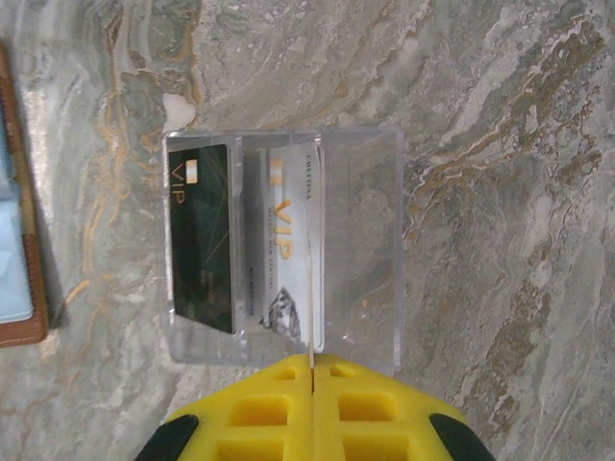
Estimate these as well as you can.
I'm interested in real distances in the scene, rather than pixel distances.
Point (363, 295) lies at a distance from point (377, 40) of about 14 centimetres.
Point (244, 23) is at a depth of 20 centimetres.
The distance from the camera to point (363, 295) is 22 centimetres.
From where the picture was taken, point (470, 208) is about 22 centimetres away.
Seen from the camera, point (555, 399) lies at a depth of 24 centimetres.
